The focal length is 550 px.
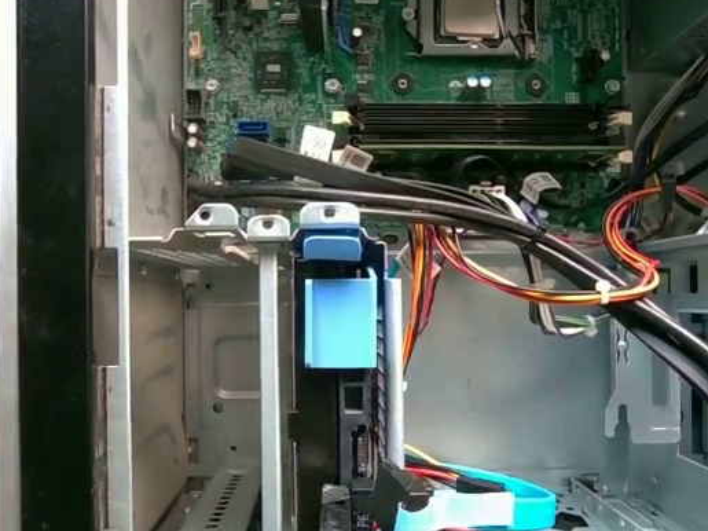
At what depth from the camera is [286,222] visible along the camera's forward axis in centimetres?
15.7

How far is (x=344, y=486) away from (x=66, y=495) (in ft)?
0.247

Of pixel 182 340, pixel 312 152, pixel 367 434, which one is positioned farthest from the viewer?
pixel 182 340

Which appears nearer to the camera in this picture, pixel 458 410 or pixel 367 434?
pixel 367 434

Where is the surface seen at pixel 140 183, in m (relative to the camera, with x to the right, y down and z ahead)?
(-0.090, -0.035, 0.229)

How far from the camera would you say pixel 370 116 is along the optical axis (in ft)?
0.974

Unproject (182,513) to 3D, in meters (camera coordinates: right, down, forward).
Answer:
(-0.082, 0.118, 0.248)

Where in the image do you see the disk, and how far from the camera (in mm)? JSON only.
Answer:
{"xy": [338, 372], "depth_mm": 159}

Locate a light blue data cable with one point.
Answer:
[480,511]

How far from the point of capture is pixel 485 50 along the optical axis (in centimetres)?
30.5

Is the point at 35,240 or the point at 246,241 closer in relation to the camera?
the point at 35,240

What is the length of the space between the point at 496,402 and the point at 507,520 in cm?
18.7

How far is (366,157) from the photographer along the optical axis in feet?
0.789

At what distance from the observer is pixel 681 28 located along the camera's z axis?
0.280 metres

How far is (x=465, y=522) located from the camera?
0.131 m

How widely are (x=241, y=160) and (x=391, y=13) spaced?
0.135m

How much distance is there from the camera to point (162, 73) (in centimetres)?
26.7

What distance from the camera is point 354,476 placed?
0.159m

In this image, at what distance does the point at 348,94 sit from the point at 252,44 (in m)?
0.060
